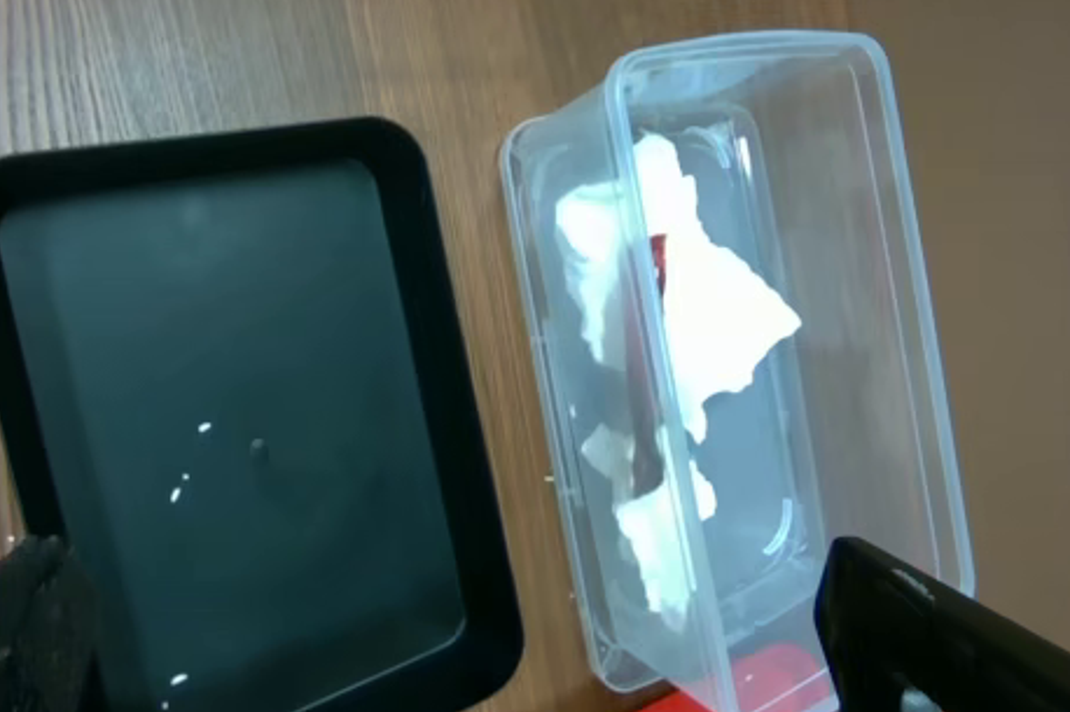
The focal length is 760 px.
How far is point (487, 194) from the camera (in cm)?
40.6
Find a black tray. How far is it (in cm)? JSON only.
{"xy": [209, 281], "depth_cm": 34.0}
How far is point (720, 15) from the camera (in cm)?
48.8
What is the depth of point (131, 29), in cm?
33.2
